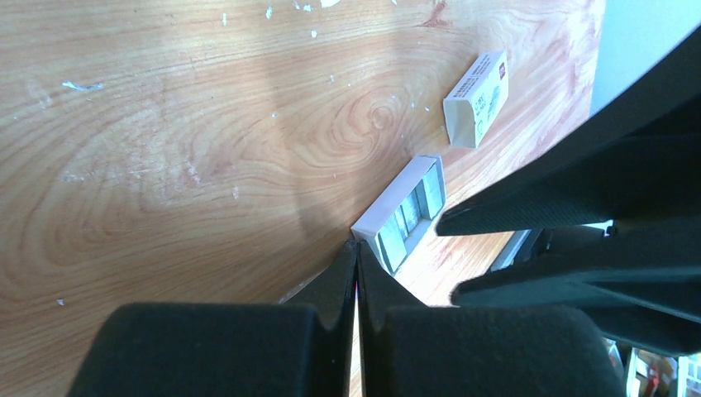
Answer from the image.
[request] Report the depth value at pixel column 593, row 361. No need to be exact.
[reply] Around 3 centimeters.
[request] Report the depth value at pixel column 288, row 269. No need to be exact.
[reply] Around 13 centimeters.
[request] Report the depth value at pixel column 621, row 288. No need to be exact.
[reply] Around 10 centimeters.
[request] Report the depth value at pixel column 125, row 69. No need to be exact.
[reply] Around 8 centimeters.
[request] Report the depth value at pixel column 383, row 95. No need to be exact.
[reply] Around 15 centimeters.
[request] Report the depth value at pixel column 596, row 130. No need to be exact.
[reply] Around 11 centimeters.
